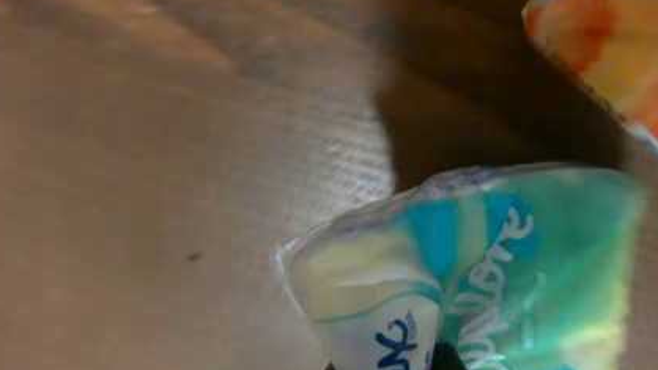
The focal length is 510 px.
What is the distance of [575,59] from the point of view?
82mm

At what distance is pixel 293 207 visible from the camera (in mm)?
136

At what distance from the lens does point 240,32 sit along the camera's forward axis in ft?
0.41

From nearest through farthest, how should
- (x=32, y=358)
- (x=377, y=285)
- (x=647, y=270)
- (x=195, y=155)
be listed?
(x=377, y=285) < (x=647, y=270) < (x=195, y=155) < (x=32, y=358)

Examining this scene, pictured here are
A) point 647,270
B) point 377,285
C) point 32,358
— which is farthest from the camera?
point 32,358

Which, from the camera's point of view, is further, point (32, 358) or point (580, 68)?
point (32, 358)

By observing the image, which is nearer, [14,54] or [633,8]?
[633,8]

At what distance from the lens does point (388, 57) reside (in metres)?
0.12

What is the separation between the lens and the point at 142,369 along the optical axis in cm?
17.3

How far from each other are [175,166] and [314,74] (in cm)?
4.7

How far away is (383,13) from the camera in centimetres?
11.3

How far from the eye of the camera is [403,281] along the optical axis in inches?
2.95

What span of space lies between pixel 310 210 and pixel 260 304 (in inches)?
1.39

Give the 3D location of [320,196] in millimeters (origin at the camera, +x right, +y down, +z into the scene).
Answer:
(-2, 3, 133)

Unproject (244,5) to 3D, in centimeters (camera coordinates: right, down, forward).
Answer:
(-1.9, -4.1, 12.1)

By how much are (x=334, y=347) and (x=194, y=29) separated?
0.285ft

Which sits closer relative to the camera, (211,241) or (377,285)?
(377,285)

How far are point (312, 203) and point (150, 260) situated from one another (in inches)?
2.18

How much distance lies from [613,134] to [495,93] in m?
0.03

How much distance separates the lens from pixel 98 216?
0.15 metres

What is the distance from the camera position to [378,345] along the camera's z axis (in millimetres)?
71

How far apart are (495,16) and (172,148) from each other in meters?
0.09

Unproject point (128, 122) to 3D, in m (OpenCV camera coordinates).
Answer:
(-0.052, -0.016, 0.141)
